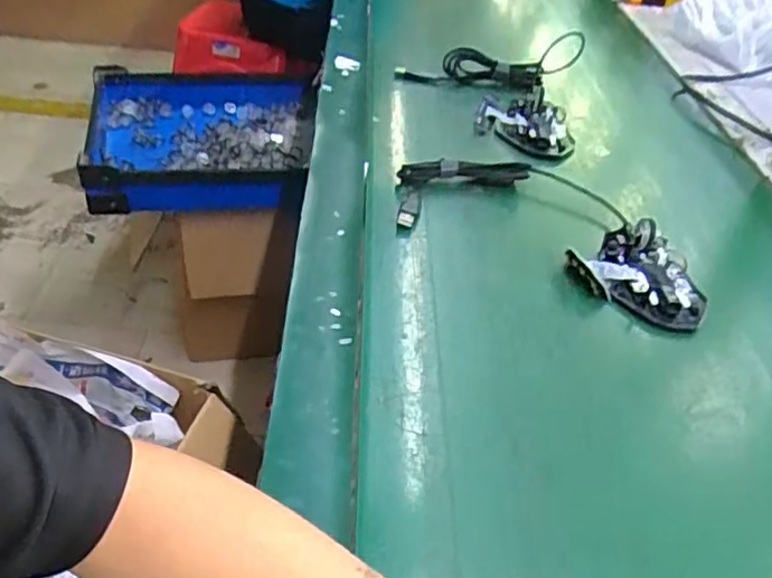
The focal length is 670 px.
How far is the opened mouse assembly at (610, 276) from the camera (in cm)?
56.7
